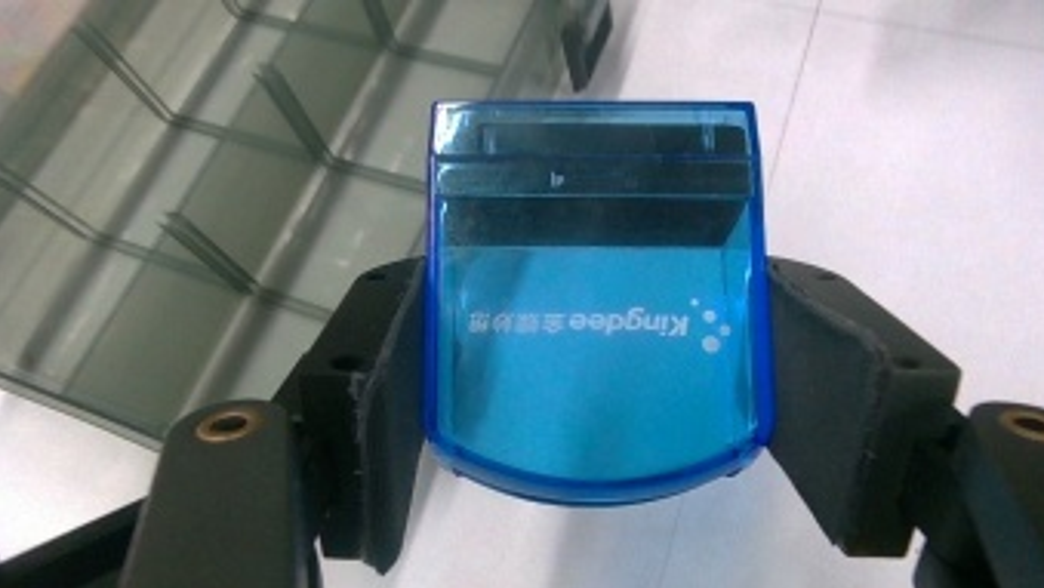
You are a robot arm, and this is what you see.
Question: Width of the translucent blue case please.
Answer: Best guess: 5.1 centimetres.

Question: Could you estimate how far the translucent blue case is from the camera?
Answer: Roughly 9.7 centimetres from the viewpoint.

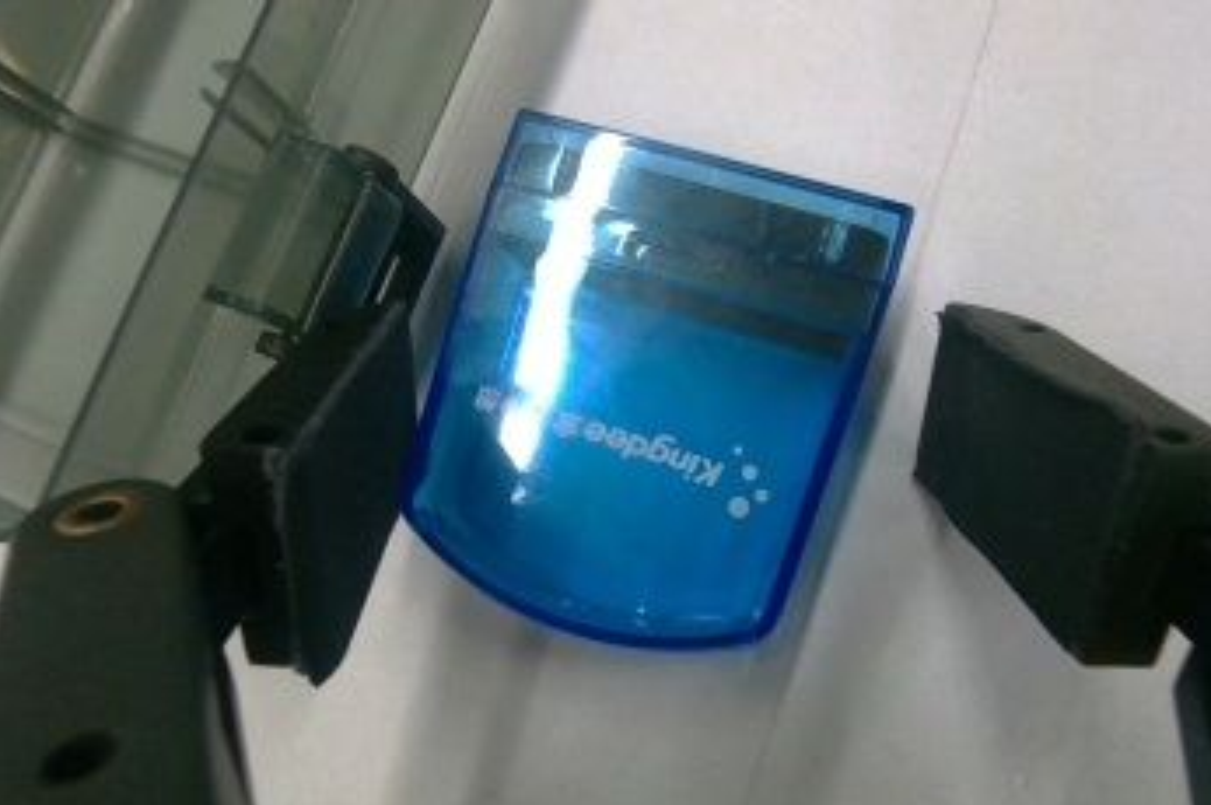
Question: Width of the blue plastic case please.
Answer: Best guess: 4.8 centimetres.

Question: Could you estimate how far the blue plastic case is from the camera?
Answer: Roughly 9.0 centimetres from the viewpoint.

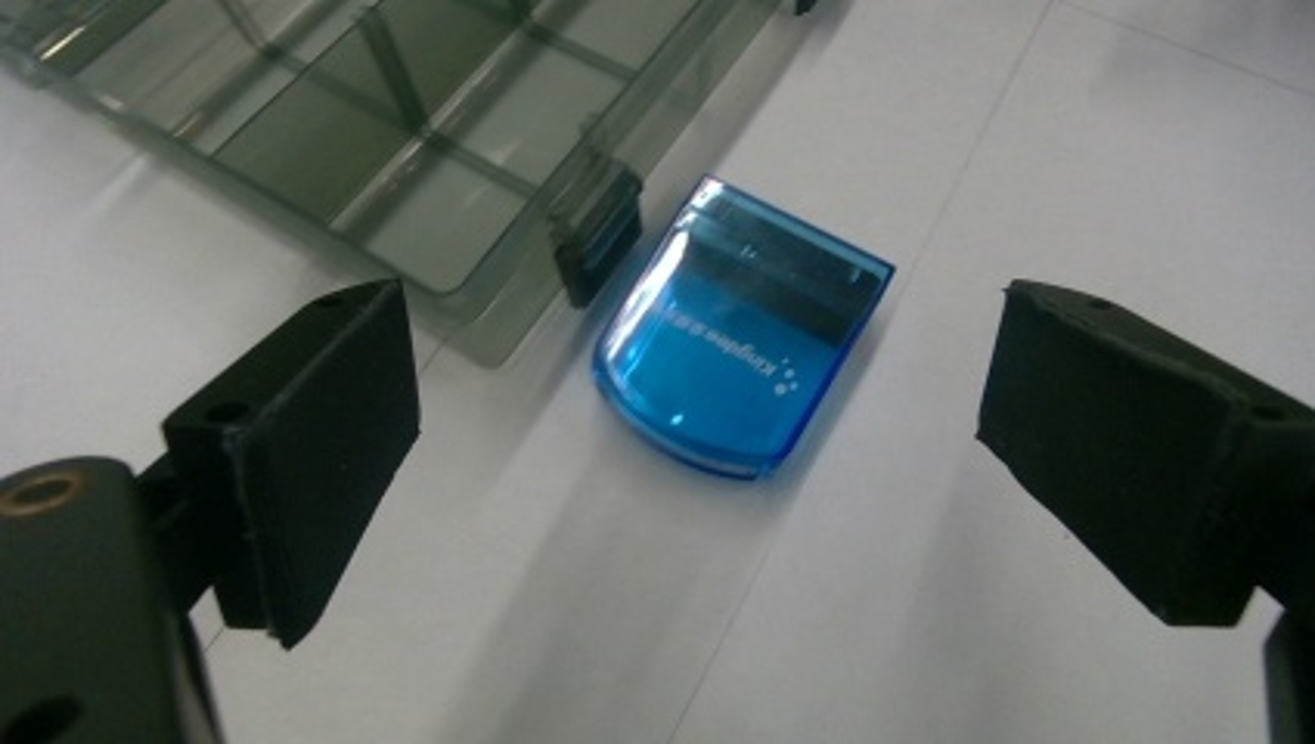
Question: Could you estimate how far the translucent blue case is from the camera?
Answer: Roughly 14.9 centimetres from the viewpoint.

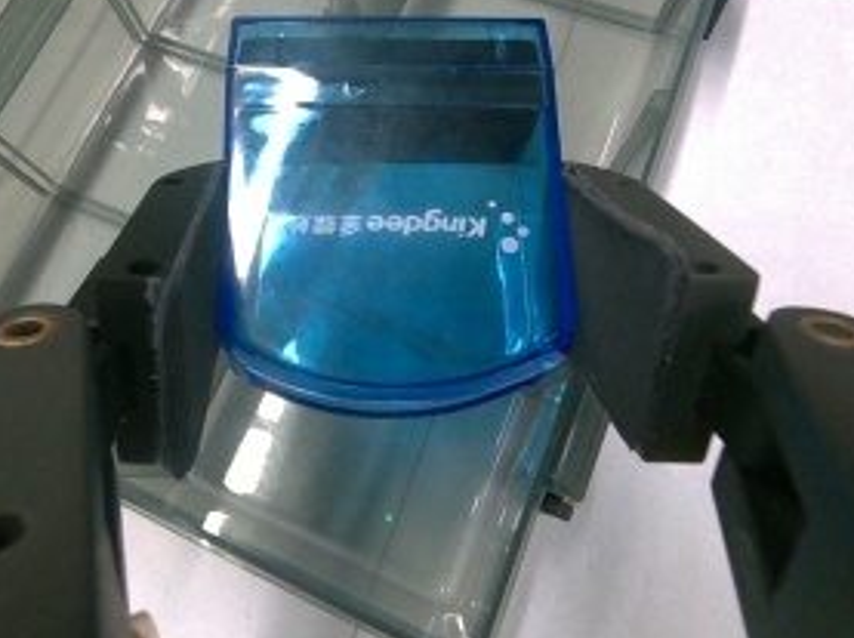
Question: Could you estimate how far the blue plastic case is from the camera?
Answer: Roughly 9.7 centimetres from the viewpoint.

